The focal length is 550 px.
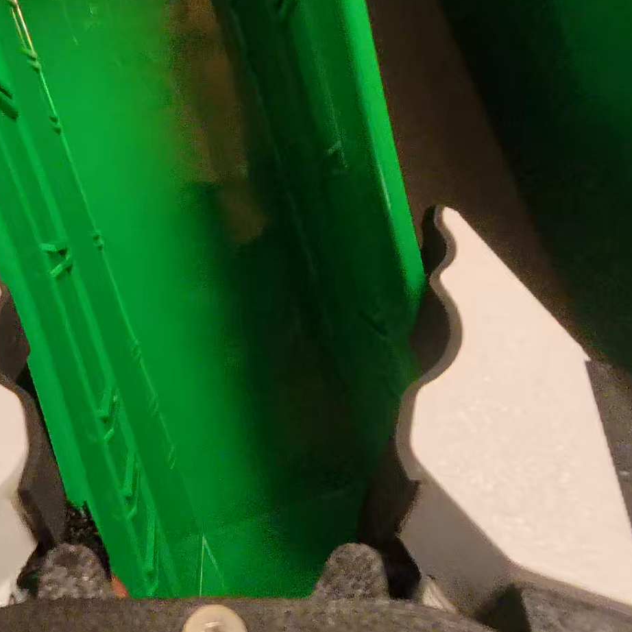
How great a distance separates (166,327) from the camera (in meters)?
0.203

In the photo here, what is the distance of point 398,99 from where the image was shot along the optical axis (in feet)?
0.735

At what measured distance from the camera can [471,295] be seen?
107mm

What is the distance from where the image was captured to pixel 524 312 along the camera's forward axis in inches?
4.11

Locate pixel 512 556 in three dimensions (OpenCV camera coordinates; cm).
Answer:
(2.0, 2.6, 6.8)

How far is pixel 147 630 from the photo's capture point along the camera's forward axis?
52 millimetres

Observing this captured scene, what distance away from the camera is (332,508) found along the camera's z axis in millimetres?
231

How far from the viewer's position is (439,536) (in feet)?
0.236

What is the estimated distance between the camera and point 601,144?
0.171 meters

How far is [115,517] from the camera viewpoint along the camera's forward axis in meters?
0.139
